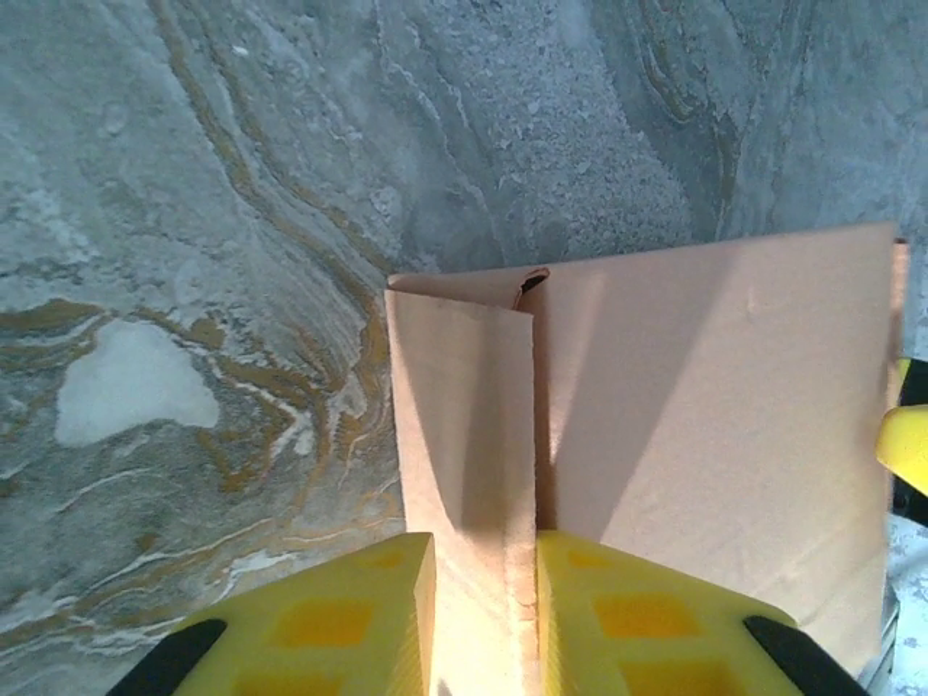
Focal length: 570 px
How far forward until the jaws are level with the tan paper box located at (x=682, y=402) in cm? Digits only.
2.3
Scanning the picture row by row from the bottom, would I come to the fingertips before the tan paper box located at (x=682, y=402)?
yes
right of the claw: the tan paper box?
yes
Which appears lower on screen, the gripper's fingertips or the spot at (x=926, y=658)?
the spot at (x=926, y=658)
